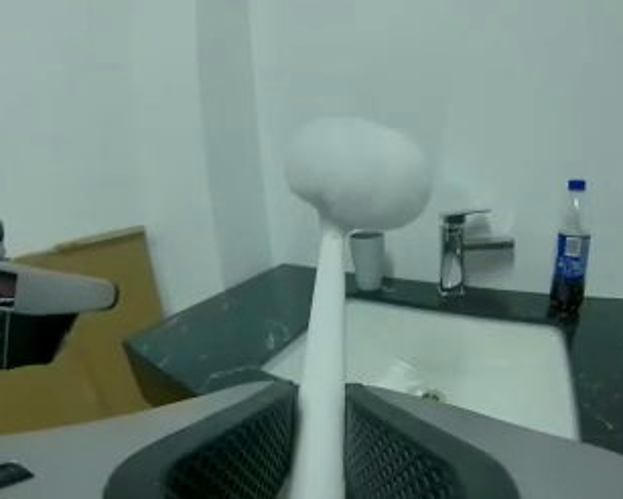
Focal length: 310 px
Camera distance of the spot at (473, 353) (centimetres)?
52.7 centimetres
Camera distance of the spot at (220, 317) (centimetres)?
69.2 centimetres
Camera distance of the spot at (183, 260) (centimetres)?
96.6 centimetres
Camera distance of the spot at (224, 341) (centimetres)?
58.8 centimetres
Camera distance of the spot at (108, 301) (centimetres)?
23.1 centimetres
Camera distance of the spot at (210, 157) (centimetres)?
80.1 centimetres
